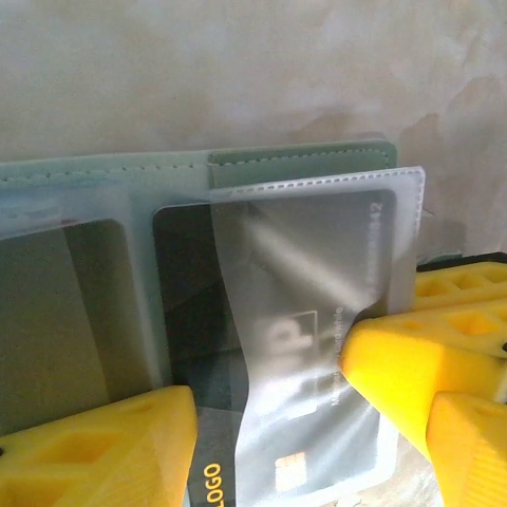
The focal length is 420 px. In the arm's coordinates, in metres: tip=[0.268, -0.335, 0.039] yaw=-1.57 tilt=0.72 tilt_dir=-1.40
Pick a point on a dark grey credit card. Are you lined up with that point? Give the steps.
Dark grey credit card: pixel (191, 317)
Going straight down, the gripper lands at: (284, 385)
Offset right in the image: about -0.020 m
Offset up in the image: about 0.024 m
Image right, in the arm's axes = (cos(yaw), sin(yaw)) = (cos(-1.57), sin(-1.57)) = (0.001, -1.000)
Image up, in the arm's axes = (-sin(yaw), cos(yaw)) = (1.000, 0.001)
Move = offset right * image right + offset up * image up = -0.020 * (0.001, -1.000) + 0.024 * (1.000, 0.001) = (0.024, 0.020) m
New position = tip + move = (0.268, -0.335) + (0.024, 0.020) = (0.292, -0.315) m
Distance to move = sqrt(0.024^2 + 0.020^2) = 0.031 m
Lined up (within 0.02 m)? 0.031 >= 0.02, so no
